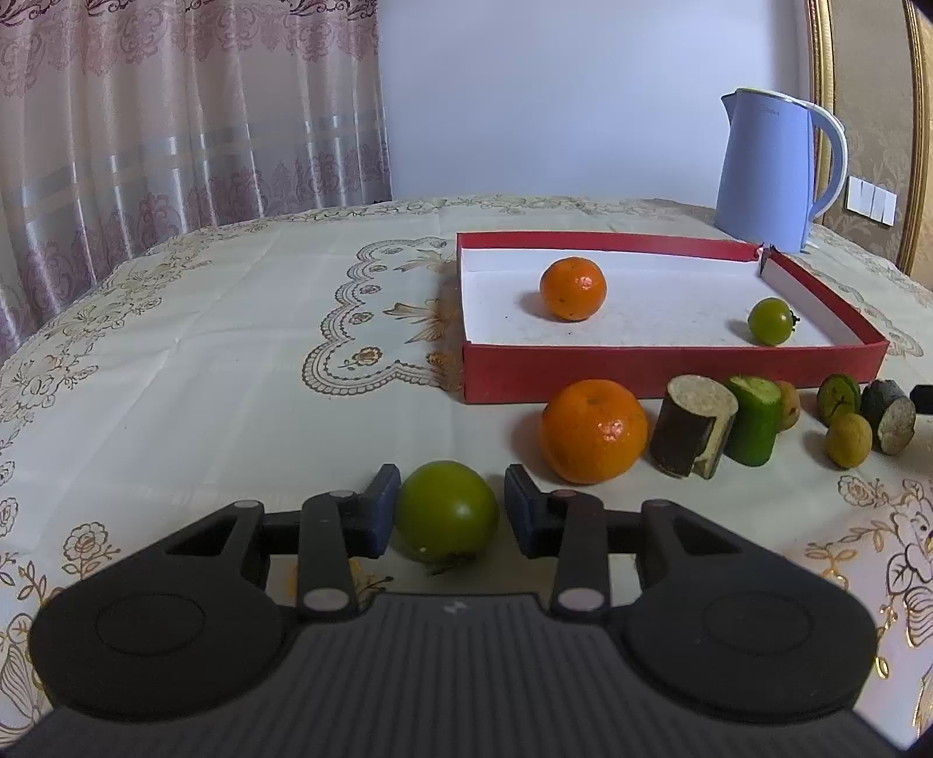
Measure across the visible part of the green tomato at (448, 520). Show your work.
Real span ≈ 3.3 cm
Edges: (427, 463), (463, 559)
Span in the image = sqrt((463 - 427)^2 + (559 - 463)^2) = 103 px
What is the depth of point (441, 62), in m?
1.034
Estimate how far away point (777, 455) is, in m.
0.171
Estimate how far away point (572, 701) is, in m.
0.040
